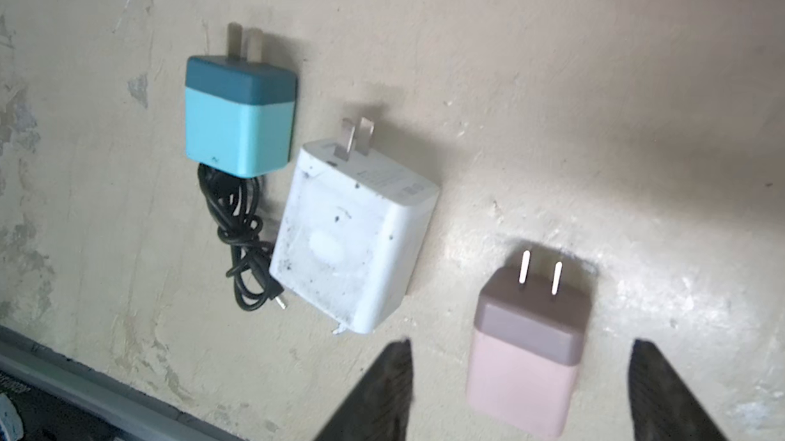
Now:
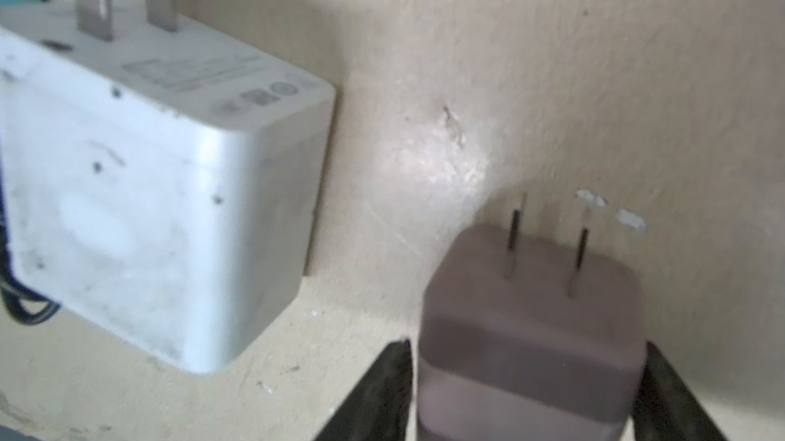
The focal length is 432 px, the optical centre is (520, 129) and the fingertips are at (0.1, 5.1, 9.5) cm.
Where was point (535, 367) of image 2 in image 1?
[530, 334]
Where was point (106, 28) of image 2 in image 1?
[347, 155]
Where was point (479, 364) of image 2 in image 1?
[504, 331]
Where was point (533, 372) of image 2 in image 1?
[529, 337]
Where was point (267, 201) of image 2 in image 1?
[406, 242]
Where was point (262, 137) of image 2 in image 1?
[414, 209]
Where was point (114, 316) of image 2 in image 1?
[321, 297]
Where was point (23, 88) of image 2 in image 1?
[312, 181]
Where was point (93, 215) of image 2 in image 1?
[326, 242]
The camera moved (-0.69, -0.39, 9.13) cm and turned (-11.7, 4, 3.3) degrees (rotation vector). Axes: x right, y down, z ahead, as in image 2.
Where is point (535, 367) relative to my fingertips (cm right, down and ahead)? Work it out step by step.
Match in image 1: (530, 334)
Lens distortion: small
With the camera's turn undone = (530, 334) rotated by (11.7, -4, -3.3) degrees = (509, 234)
Shift in y = 234 - 367 = -133 px
Pixels from centre = 234 - 129 = 105 px
Depth = (focal length * move down - pixels from centre * move ahead) / shift = (432 * (-0.39) - 105 * 9.13) / (-133) = (-168.48 - 958.65) / (-133) = -1127.13 / (-133) = 8.5 cm
Right of the camera: about 0.3 cm
Down from the camera: about 4.4 cm
Offset = (right, down, depth) - fingertips = (0.3, 4.4, 8.5) - (0.1, 5.1, 9.5) = (0.2, -0.7, -1.0) cm
Between the fingers? maybe
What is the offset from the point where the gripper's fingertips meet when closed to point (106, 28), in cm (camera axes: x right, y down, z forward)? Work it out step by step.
Match in image 1: (347, 155)
Lens distortion: small
With the camera's turn undone = (347, 155) rotated by (11.7, -4, -3.3) degrees = (309, 77)
Shift in x = 309 - 106 = 203 px
Pixels from centre = 309 - 520 = -211 px
Depth = (focal length * move right - pixels from centre * move ahead) / shift = (432 * (-0.69) - (-211) * 9.13) / 203 = (-298.08 - (-1926.43)) / 203 = 1628.35 / 203 = 8.0 cm
Right of the camera: about -7.7 cm
Down from the camera: about -1.7 cm
Offset = (right, down, depth) - fingertips = (-7.7, -1.7, 8.0) - (0.1, 5.1, 9.5) = (-7.8, -6.8, -1.5) cm
Between the fingers? no
